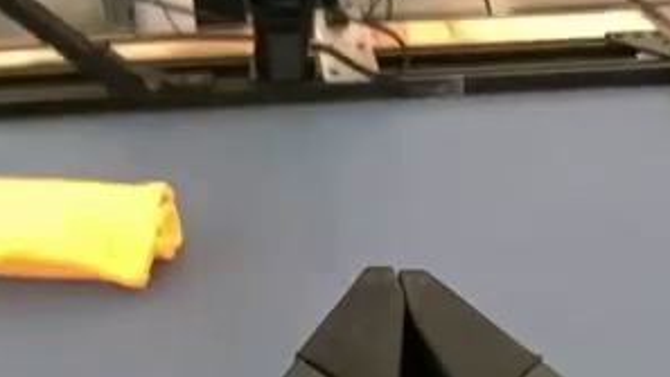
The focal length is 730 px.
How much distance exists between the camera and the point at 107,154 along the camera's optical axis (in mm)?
619

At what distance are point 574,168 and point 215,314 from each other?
1.065 feet

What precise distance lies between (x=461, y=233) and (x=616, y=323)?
0.123 metres

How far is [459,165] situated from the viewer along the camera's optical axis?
609 millimetres

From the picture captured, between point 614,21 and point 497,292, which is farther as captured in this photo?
point 614,21

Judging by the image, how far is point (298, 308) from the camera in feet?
1.514

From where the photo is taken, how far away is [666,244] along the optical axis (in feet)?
1.706

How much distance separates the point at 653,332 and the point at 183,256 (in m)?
0.304

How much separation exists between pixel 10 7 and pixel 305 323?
382 millimetres

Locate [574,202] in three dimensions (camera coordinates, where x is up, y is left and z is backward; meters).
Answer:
(-0.010, -0.183, -0.565)

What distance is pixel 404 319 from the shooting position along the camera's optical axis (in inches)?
3.41

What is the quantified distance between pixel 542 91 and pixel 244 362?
44.4cm

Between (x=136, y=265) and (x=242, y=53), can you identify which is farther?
(x=242, y=53)

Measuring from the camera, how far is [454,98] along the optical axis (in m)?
0.715

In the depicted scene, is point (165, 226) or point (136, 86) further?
point (136, 86)

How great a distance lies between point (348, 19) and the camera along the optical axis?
792mm

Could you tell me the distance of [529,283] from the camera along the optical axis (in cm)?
48.6

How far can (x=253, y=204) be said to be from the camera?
55.8 centimetres

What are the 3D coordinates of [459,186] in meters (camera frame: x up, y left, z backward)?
(0.002, -0.097, -0.582)

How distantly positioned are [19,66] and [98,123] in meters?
0.130

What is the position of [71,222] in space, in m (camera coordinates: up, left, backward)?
(-0.022, 0.170, -0.467)
